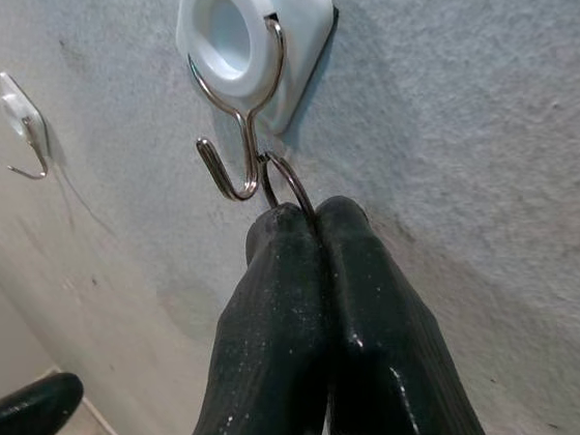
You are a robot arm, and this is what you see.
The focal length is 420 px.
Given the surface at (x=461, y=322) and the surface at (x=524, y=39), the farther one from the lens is the surface at (x=461, y=322).
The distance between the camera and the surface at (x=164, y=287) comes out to 25.4 centimeters.
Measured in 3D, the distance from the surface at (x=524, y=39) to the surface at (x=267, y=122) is 6.3 centimeters.
